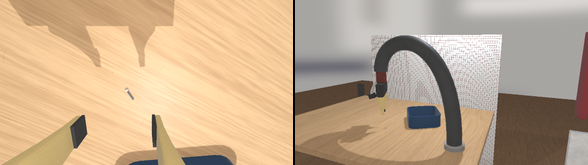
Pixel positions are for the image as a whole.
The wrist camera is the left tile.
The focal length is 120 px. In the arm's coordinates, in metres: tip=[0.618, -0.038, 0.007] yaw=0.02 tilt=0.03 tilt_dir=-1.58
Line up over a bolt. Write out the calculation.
Bolt: pixel (129, 94)
Going straight down, the gripper lands at: (131, 88)
Error right in the picture ≈ -0.003 m
Error up in the picture ≈ -0.007 m
Picture right, in the arm's axes = (cos(yaw), sin(yaw)) = (cos(0.02), sin(0.02)) = (1.000, 0.020)
Picture up, in the arm's axes = (-sin(yaw), cos(yaw)) = (-0.020, 1.000)
Move = error right × picture right + error up × picture up = -0.003 × (1.000, 0.020) + (-0.007) × (-0.020, 1.000) = (-0.003, -0.007) m
Goal = tip + move = (0.618, -0.038) + (-0.003, -0.007) = (0.615, -0.045) m
Distance to move = √((-0.003)² + (-0.007)²) = 0.008 m
Lined up to begin with (within 0.02 m)? 0.008 < 0.02, so yes
